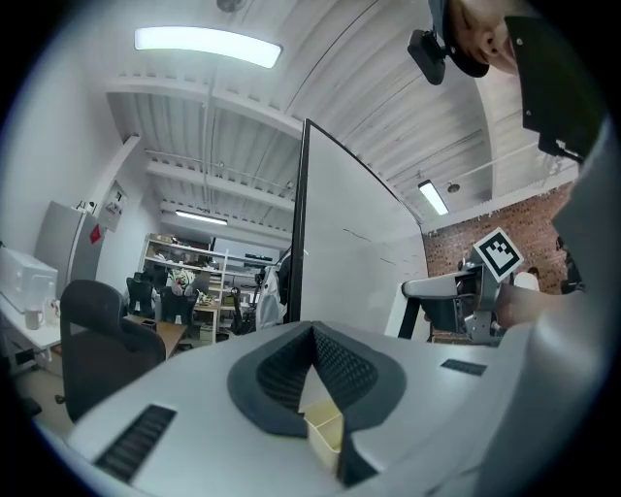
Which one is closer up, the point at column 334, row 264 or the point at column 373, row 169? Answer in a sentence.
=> Checking the point at column 334, row 264 against the point at column 373, row 169, the one with less depth is the point at column 334, row 264.
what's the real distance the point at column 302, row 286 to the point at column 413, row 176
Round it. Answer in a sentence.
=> The direct distance between the point at column 302, row 286 and the point at column 413, row 176 works out to 3.0 m.
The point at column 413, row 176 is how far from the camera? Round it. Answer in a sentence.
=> As far as I can tell, the point at column 413, row 176 is 2.2 m from the camera.
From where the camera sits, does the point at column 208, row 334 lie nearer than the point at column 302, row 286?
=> no
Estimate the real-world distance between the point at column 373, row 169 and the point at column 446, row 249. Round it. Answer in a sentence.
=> The point at column 373, row 169 and the point at column 446, row 249 sit about 2.7 m from each other.
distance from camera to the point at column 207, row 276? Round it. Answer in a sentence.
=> The distance from the camera to the point at column 207, row 276 is 2.9 m.
